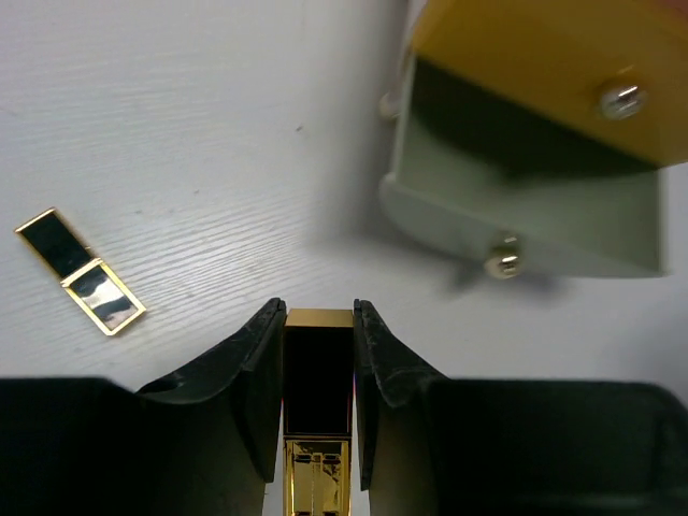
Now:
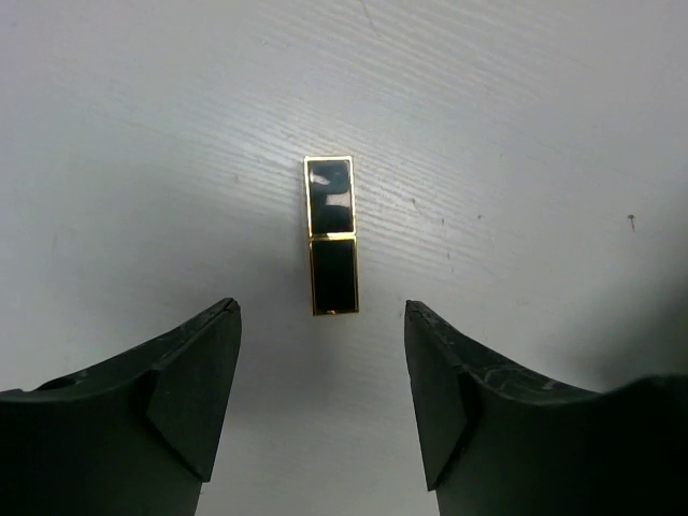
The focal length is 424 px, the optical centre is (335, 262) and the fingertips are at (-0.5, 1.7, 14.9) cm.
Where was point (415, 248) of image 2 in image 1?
[166, 243]
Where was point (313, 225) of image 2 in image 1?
[60, 274]
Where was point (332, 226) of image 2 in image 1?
[77, 265]
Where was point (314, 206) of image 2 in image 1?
[52, 261]
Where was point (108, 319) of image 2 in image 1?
out of view
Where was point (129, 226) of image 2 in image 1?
out of view
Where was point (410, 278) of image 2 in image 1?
[179, 266]
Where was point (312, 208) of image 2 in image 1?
[50, 263]
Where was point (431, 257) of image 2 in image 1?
[182, 241]
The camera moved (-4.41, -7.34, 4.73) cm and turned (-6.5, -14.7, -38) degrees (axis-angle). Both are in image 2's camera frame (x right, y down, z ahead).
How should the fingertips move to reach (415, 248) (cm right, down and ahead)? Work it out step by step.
In image 1: (166, 243)
Lens distortion: small
Corrected for the turn = (166, 243) rotated by (6.5, 14.7, 38) degrees = (333, 137)
Shift in y = 137 - 248 = -111 px
Pixels from centre = 137 - 262 = -125 px
Depth = (focal length × move down - pixels from centre × move ahead) / shift = (424 × (-7.34) - (-125) × 4.73) / (-111) = (-3112.16 - (-591.25)) / (-111) = -2520.91 / (-111) = 22.7 cm
Right of the camera = (x - centre x) × depth / focal length = (415 - 335) × 22.7 / 424 = 4.3 cm
Down from the camera = (y - centre y) × depth / focal length = (248 - 262) × 22.7 / 424 = -0.7 cm
From the fingertips = (right, down, depth) - fingertips = (4.3, -0.7, 22.7) - (-0.5, 1.7, 14.9) = (4.8, -2.4, 7.8) cm
If I closed now, would that point be between the fingertips? no
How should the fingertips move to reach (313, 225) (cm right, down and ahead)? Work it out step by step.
In image 1: (60, 274)
Lens distortion: small
Corrected for the turn = (60, 274) rotated by (6.5, 14.7, 38) degrees = (243, 106)
Shift in y = 106 - 225 = -119 px
Pixels from centre = 106 - 262 = -156 px
Depth = (focal length × move down - pixels from centre × move ahead) / shift = (424 × (-7.34) - (-156) × 4.73) / (-119) = (-3112.16 - (-737.88)) / (-119) = -2374.28 / (-119) = 20.0 cm
Right of the camera = (x - centre x) × depth / focal length = (313 - 335) × 20.0 / 424 = -1.0 cm
Down from the camera = (y - centre y) × depth / focal length = (225 - 262) × 20.0 / 424 = -1.7 cm
From the fingertips = (right, down, depth) - fingertips = (-1.0, -1.7, 20.0) - (-0.5, 1.7, 14.9) = (-0.5, -3.4, 5.1) cm
If I closed now, would that point be between the fingertips? no
